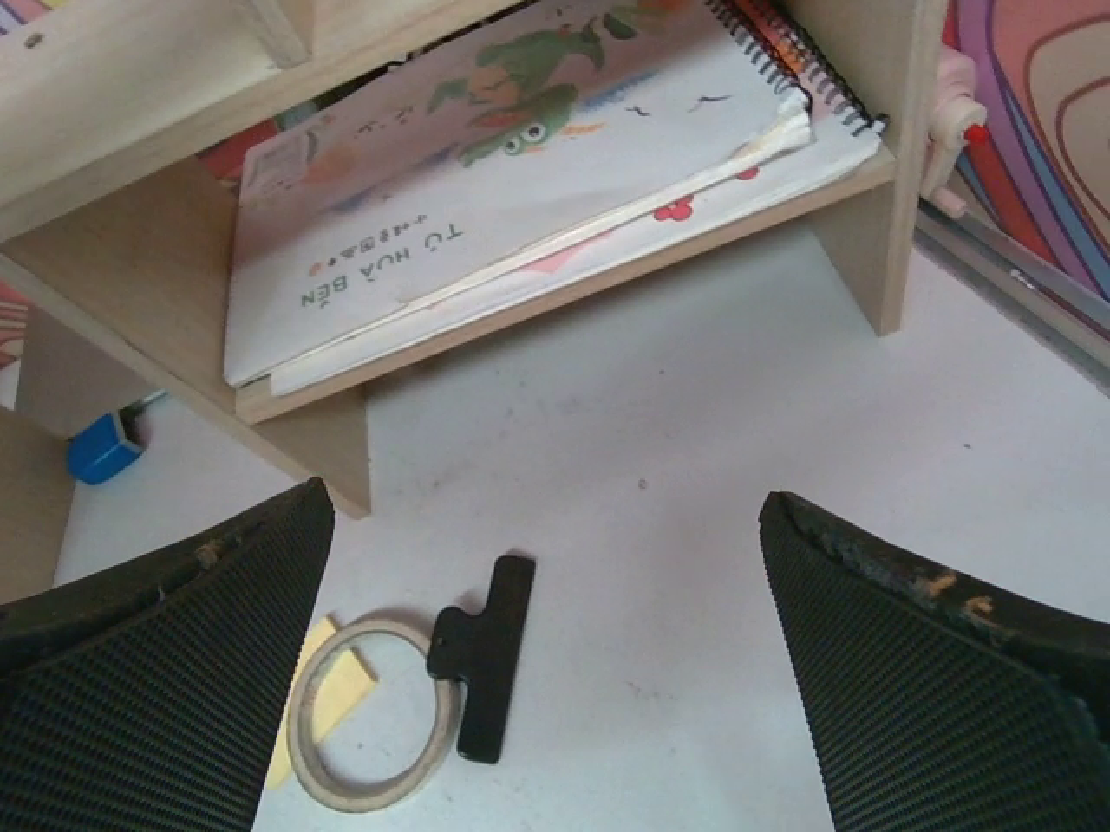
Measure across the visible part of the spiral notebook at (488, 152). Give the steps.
True size ≈ 28.2 cm
Opposite edges: (232, 266), (755, 35)
Size in the image = √((755 − 232)² + (266 − 35)²) = 572 px
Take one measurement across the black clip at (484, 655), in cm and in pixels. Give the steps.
True size ≈ 4.2 cm
Opposite edges: (433, 646), (515, 661)
Size in the image = √((515 − 433)² + (661 − 646)²) = 83 px
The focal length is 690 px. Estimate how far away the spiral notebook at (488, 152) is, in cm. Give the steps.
Distance = focal length × true size / size in the image = 690 × 28.2 / 572 = 34.0 cm
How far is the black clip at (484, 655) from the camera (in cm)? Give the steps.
Distance = focal length × true size / size in the image = 690 × 4.2 / 83 = 34.9 cm
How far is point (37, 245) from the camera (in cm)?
24.6
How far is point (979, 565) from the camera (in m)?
0.305
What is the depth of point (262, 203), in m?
0.382
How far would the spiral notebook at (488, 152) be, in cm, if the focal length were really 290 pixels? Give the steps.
Distance = focal length × true size / size in the image = 290 × 28.2 / 572 = 14.3 cm
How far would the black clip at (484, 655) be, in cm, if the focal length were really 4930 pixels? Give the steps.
Distance = focal length × true size / size in the image = 4930 × 4.2 / 83 = 249.5 cm
